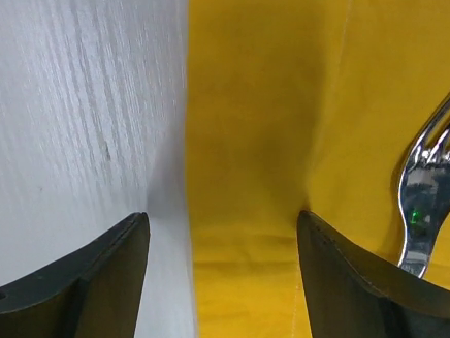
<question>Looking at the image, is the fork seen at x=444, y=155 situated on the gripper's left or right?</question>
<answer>right</answer>
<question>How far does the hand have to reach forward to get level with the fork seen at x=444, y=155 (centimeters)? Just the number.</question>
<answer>0.6</answer>
